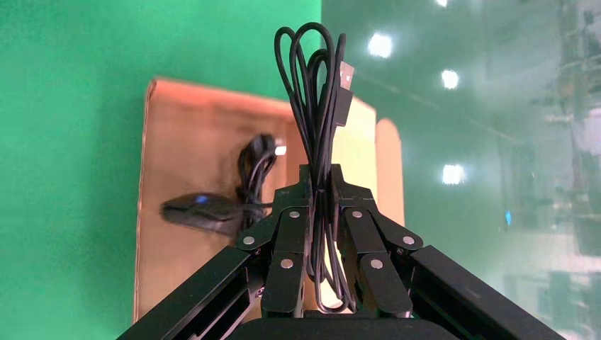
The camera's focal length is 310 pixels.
Prompt: Exceeds 2 centimeters in width: the mouse?
A: Yes B: No
Response: A

Prompt: i need the depth for the mouse
A: 32 centimeters B: 15 centimeters C: 149 centimeters D: 69 centimeters
Response: A

